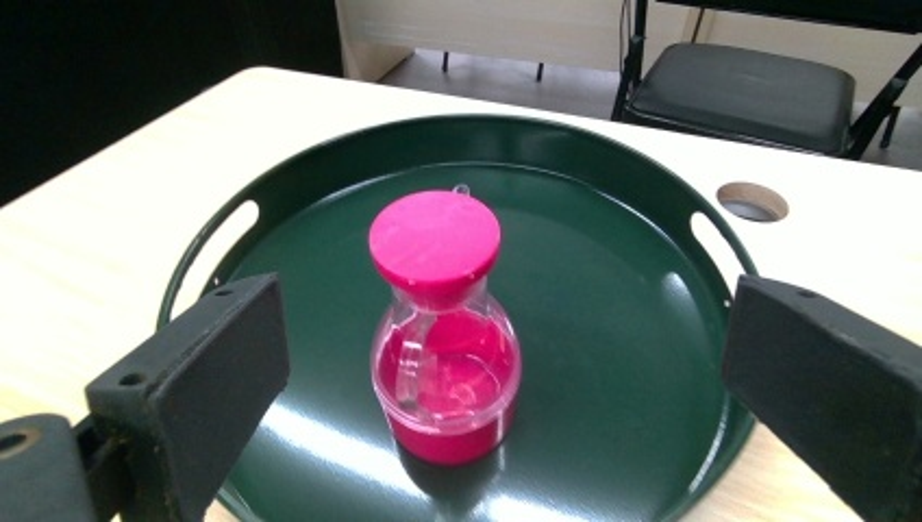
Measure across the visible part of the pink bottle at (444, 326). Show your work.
Actual size ≈ 5.2 cm
Opposite edges: (377, 335), (507, 319)
Size in the image = √((507 − 377)² + (335 − 319)²) = 131 px
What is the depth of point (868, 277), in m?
0.291
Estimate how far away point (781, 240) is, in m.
0.318
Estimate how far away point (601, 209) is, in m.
0.341
